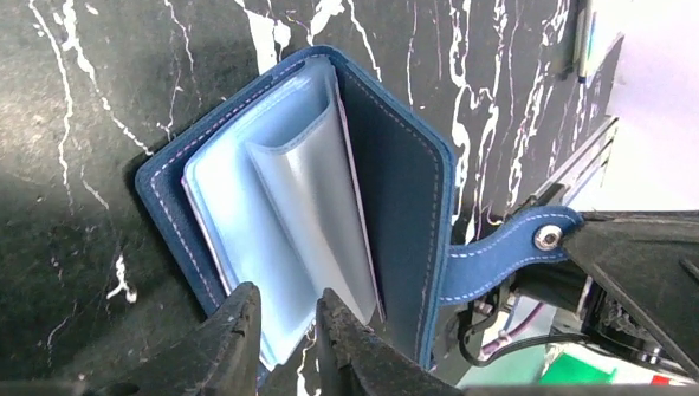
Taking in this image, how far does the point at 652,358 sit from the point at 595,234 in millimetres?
267

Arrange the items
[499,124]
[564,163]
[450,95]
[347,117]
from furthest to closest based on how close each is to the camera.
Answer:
[564,163]
[499,124]
[450,95]
[347,117]

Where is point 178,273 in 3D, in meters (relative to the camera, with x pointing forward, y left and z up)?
(0.155, 0.054, -0.024)

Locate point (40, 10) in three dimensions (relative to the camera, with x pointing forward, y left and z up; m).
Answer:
(0.105, 0.066, 0.041)

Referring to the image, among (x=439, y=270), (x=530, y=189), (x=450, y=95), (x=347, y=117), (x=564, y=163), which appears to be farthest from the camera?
(x=564, y=163)

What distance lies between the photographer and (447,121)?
286mm

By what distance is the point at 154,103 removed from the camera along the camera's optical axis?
13.4cm

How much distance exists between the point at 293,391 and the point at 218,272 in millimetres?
100

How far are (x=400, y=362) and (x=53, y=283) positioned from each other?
90mm

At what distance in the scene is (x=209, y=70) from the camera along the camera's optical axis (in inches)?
5.78

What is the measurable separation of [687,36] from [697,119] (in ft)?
0.304

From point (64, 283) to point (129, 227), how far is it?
0.023 metres

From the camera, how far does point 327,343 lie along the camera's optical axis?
0.336ft

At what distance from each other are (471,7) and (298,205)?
0.549 feet

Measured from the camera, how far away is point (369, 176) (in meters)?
0.165

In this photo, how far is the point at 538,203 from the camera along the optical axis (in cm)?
48.6

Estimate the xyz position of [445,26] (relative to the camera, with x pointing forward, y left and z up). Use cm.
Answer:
(25.6, -4.5, 8.1)

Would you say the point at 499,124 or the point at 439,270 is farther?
the point at 499,124

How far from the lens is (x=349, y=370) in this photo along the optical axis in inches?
3.27

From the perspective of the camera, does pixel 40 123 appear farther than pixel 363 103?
No

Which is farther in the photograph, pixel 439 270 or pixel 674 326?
pixel 674 326

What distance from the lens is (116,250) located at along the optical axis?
135mm

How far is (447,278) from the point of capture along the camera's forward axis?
162mm
